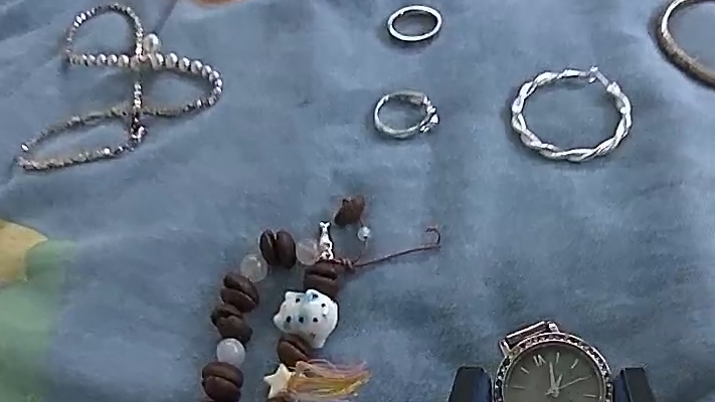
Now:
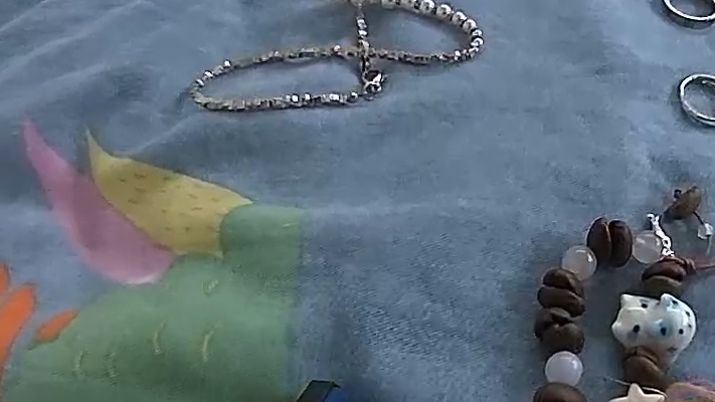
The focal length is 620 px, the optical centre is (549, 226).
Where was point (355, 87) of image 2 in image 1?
[122, 141]
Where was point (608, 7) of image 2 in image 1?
[332, 41]
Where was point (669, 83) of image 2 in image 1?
[367, 105]
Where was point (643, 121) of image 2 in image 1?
[333, 142]
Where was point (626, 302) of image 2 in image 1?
[286, 298]
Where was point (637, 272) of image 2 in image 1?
[301, 273]
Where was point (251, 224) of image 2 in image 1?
[42, 255]
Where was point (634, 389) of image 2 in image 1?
[281, 368]
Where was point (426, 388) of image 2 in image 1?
[136, 369]
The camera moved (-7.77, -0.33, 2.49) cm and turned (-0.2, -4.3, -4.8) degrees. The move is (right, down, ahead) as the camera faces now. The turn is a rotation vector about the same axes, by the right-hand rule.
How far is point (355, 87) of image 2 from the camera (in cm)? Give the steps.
Same point in image 1: (122, 141)
Lens distortion: too large to triangulate
Estimated depth ≈ 16.2 cm
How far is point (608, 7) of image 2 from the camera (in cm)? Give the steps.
Same point in image 1: (332, 41)
Lens distortion: too large to triangulate
Estimated depth ≈ 19.5 cm
